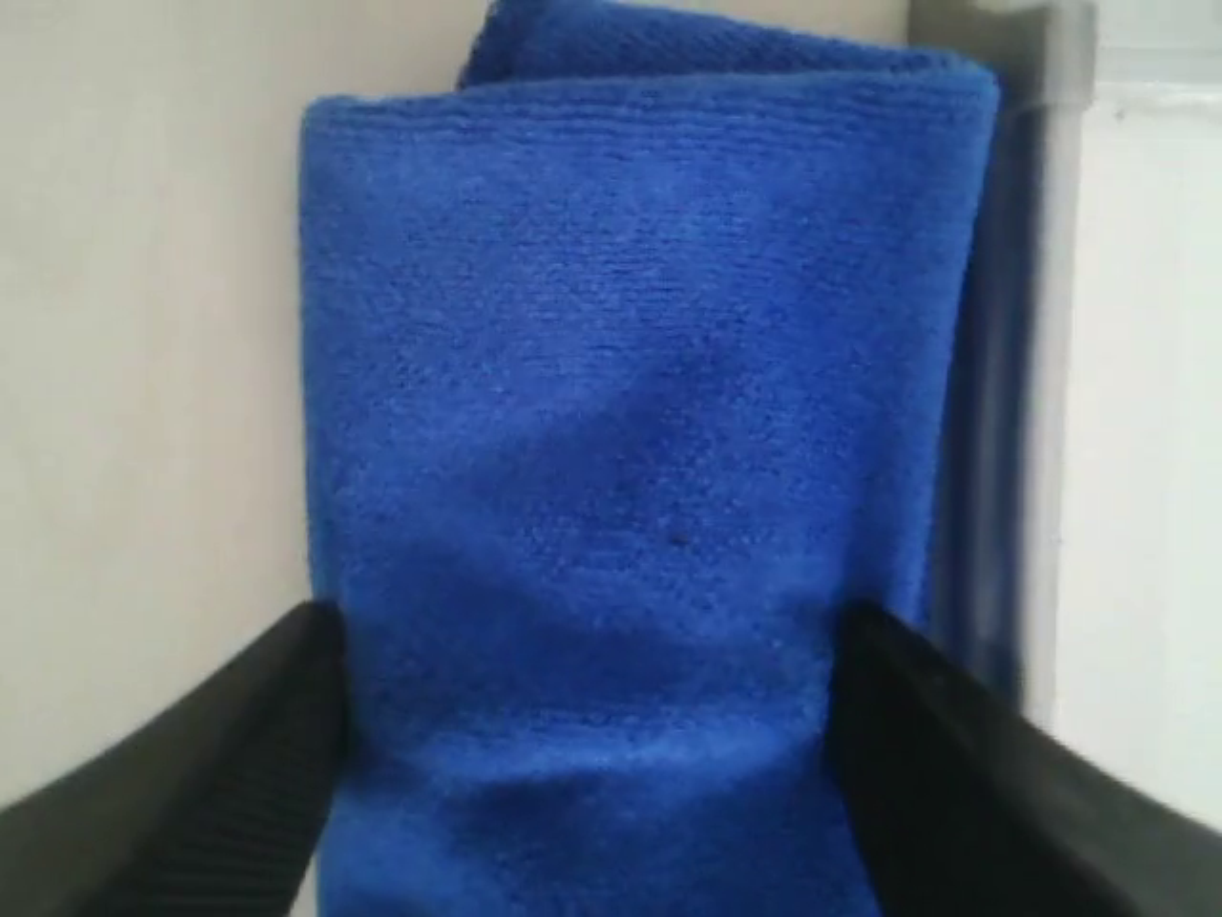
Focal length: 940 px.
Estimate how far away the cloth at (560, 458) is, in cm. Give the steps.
True size ≈ 7.4 cm
Opposite edges: (308, 458), (938, 458)
Apparent size = 938 - 308 = 630 px
Distance = focal length · true size / apparent size = 940 · 7.4 / 630 = 11.0 cm
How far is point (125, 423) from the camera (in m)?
0.13
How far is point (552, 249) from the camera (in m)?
0.10
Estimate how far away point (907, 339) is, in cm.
10.7
